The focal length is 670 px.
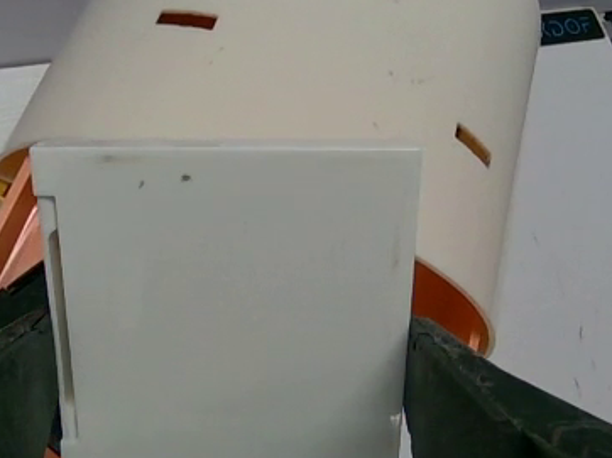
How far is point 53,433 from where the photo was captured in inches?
5.79

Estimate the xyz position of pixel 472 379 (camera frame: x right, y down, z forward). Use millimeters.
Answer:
(26, 23, 105)

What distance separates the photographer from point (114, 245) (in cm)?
13.0

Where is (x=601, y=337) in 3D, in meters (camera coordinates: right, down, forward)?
(0.232, 0.086, 0.538)

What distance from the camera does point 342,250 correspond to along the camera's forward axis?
0.134 m

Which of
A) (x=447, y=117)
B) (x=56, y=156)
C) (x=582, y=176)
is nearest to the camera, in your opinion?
(x=56, y=156)

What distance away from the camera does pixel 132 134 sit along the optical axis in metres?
0.209

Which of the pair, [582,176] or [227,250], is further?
[582,176]

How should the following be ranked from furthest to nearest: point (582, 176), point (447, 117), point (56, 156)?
point (582, 176), point (447, 117), point (56, 156)

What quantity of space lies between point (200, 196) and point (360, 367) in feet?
0.161

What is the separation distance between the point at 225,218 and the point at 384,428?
5.8 centimetres

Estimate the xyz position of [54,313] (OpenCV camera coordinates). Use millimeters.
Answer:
(-52, 18, 133)

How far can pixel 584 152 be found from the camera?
602 mm

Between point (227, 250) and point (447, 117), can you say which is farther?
point (447, 117)

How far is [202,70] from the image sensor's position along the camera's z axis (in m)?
0.222

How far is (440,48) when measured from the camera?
255mm

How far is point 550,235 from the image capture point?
21.97 inches

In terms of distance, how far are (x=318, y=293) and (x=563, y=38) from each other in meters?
0.593

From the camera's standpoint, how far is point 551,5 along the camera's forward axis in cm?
65.2

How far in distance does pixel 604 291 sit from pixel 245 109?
438 mm

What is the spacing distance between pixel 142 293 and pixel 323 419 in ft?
0.156

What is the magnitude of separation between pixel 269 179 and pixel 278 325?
3.0cm
